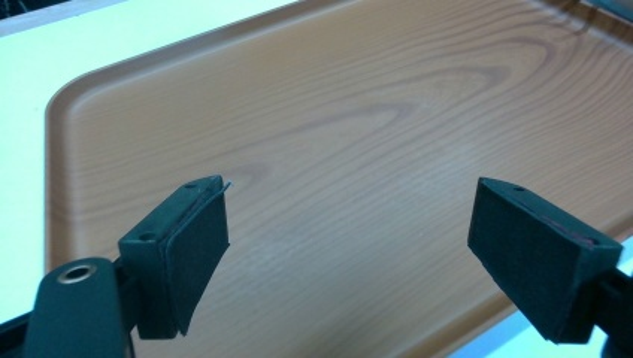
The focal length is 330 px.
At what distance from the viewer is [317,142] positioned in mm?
198

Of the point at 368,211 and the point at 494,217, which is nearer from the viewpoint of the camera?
the point at 494,217

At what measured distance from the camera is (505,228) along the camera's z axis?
0.083 m

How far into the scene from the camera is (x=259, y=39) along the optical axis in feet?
0.867

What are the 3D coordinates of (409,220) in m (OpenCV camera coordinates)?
(0.047, 0.021, 0.164)

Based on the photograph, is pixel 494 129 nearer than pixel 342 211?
No

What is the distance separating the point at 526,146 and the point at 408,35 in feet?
0.415

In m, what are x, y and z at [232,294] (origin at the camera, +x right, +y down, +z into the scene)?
(-0.039, 0.053, 0.150)

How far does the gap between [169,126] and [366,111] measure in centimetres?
13.1

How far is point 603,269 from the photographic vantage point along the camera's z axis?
6.3cm

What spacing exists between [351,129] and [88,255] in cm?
16.0

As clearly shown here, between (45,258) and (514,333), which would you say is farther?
(45,258)

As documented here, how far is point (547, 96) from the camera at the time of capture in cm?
20.5

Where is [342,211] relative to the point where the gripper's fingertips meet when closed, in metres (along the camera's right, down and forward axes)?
(0.004, 0.009, 0.057)

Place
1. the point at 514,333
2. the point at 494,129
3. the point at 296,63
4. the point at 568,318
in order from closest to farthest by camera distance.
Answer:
the point at 568,318, the point at 514,333, the point at 494,129, the point at 296,63

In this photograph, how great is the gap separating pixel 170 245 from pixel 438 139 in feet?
0.544

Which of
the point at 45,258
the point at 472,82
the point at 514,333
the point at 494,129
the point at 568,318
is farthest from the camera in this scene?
the point at 472,82

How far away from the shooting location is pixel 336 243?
0.525ft

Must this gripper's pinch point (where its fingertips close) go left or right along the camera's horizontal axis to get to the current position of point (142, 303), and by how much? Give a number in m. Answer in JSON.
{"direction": "left", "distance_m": 0.047}

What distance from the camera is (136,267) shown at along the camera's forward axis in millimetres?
66

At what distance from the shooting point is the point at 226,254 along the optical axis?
0.161 meters

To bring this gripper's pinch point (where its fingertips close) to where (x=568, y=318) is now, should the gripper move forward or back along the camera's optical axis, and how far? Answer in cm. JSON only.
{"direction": "back", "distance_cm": 4.7}

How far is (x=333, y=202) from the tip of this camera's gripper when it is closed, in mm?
60

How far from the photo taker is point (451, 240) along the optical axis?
6.15 inches

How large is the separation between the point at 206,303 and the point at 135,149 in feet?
0.379

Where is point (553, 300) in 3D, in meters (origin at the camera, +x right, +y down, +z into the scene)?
(0.051, 0.026, 0.070)

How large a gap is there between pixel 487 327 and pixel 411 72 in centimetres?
16.7
